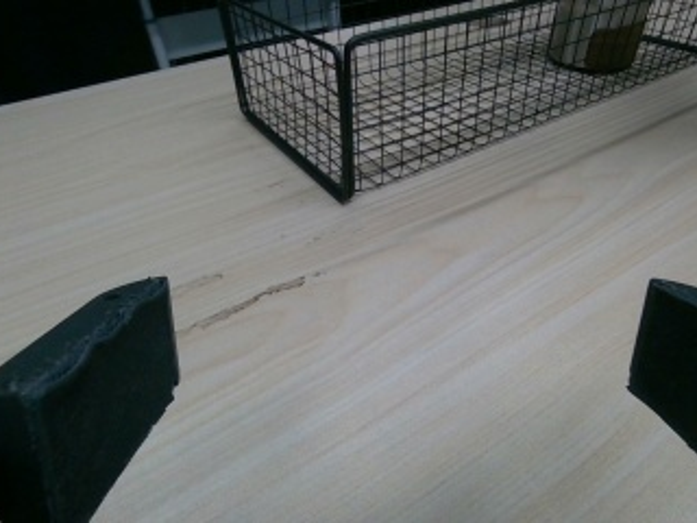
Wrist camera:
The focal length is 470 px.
Checking the point at column 175, row 138 against the basket @ column 347, row 120, the one with less depth is the basket @ column 347, row 120.
The camera sees the point at column 303, row 428 at a depth of 153 mm.
In camera coordinates, the cup @ column 597, row 27 has a depth of 346 mm.
Seen from the camera, the point at column 329, row 208 lies at a depth of 248 mm.
Depth comparison of the point at column 356, row 439 and the point at column 467, row 229: the farther is the point at column 467, row 229.
The point at column 386, row 144 lies at a distance from the basket @ column 347, row 120 of about 61 mm.
From the cup @ column 597, row 27 to the point at column 303, row 428 it is 361 mm.
